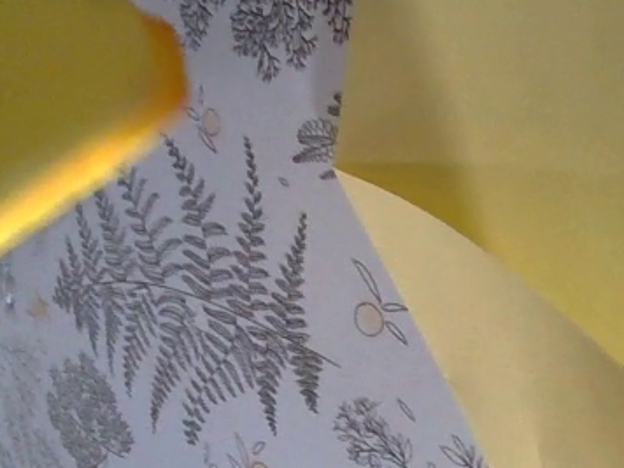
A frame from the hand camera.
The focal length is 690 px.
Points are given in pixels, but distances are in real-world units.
Euclidean the point at (276, 305)–the point at (235, 398)	36mm
distance the point at (463, 465) to the point at (169, 239)	116mm
the point at (276, 305) depth value	177mm
